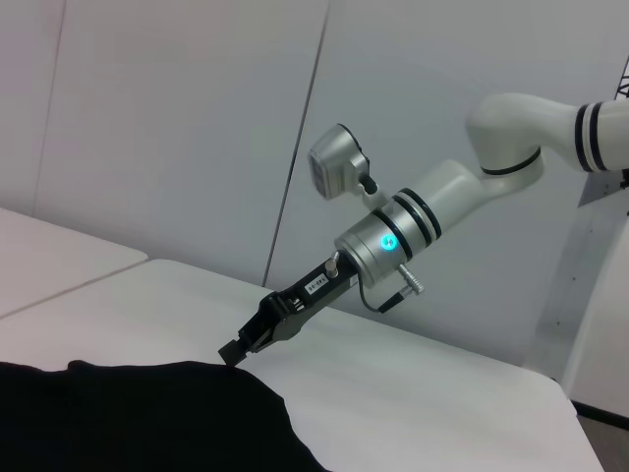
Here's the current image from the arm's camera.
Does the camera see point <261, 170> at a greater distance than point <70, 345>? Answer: Yep
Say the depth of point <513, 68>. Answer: 76.2 centimeters
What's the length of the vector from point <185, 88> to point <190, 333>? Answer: 37.7 centimeters
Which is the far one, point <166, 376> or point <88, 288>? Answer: Point <88, 288>
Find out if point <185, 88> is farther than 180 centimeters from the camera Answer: Nope
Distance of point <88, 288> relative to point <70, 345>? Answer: 15.3 centimeters
